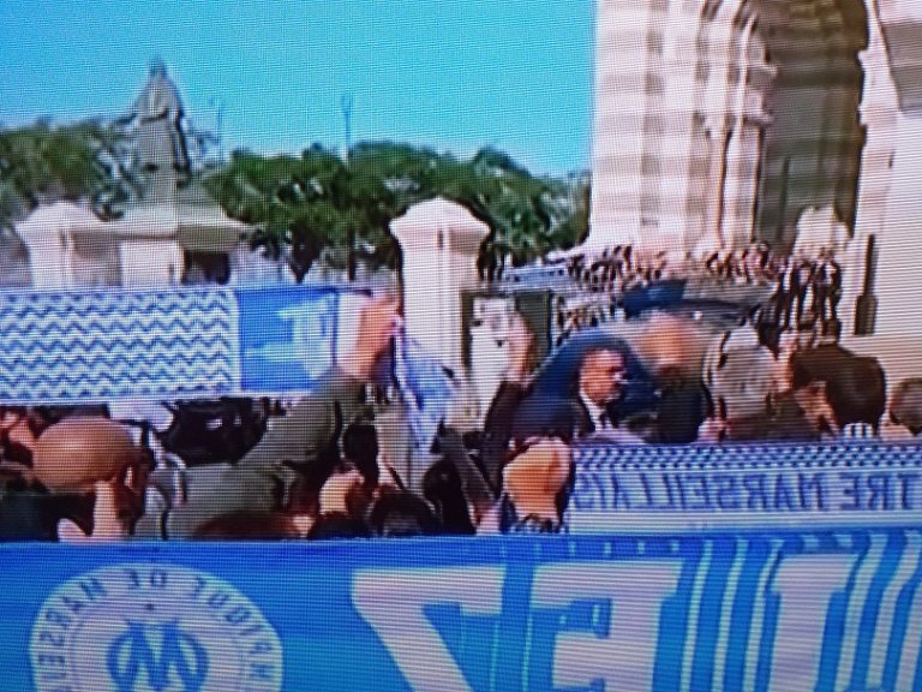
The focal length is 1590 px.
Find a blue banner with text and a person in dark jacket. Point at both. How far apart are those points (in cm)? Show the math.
Blue banner with text: at (828, 487), depth ≈ 324.3 cm
Person in dark jacket: at (292, 440), depth ≈ 325.0 cm
Difference across the image ≈ 110.0 cm
Depth difference = 325.0 - 324.3 = 0.7 cm
Straight-line distance = √(difference across the image² + depth difference²) = √(110.0² + 0.7²) = 110.0 cm
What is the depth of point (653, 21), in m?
3.18
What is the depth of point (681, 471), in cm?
325.3
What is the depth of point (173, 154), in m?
3.19
